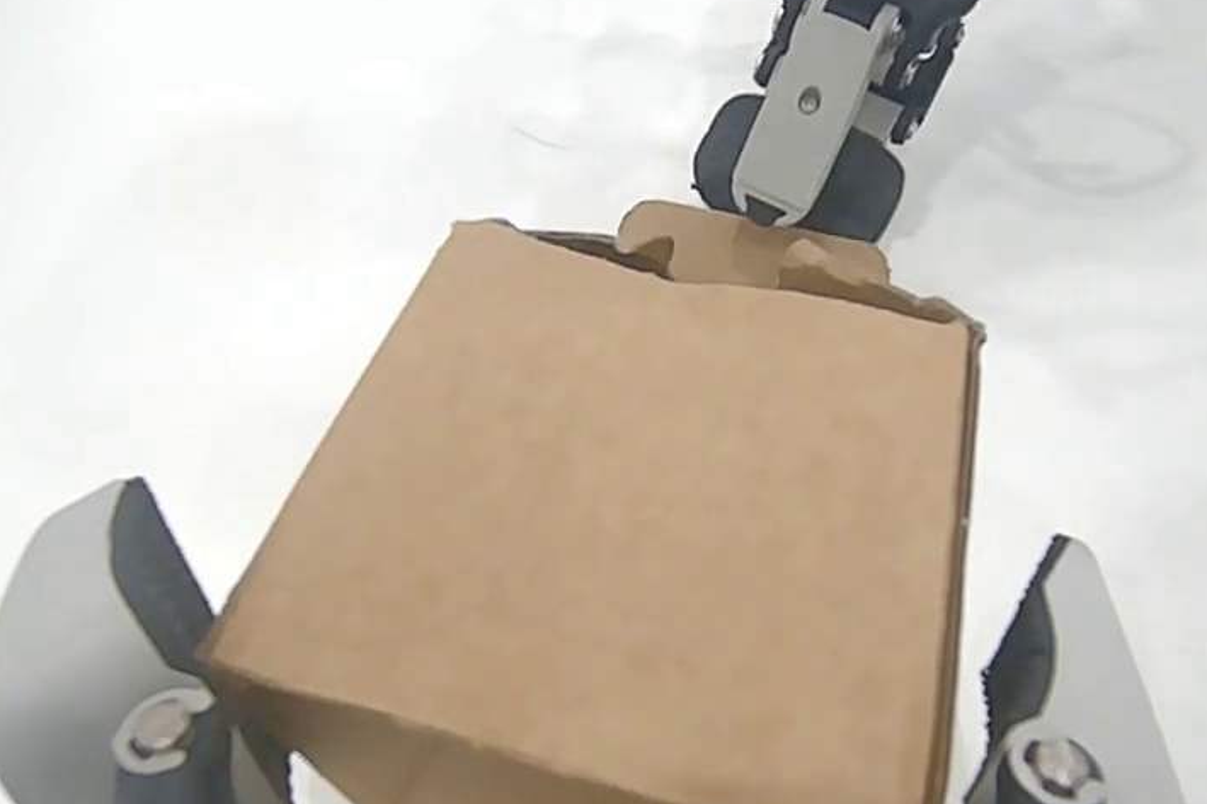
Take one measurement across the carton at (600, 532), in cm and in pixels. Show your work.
Actual span ≈ 8.3 cm
Edge pixels: (316, 449), (957, 637)
Apparent span = √((957 − 316)² + (637 − 449)²) = 668 px
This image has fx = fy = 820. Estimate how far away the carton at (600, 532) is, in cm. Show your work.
Distance = focal length × actual span ÷ apparent span = 820 × 8.3 ÷ 668 = 10.2 cm
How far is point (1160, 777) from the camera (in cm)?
8.5
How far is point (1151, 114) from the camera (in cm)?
29.6
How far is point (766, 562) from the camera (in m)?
0.10
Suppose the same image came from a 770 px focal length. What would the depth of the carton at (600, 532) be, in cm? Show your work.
Distance = focal length × actual span ÷ apparent span = 770 × 8.3 ÷ 668 = 9.6 cm
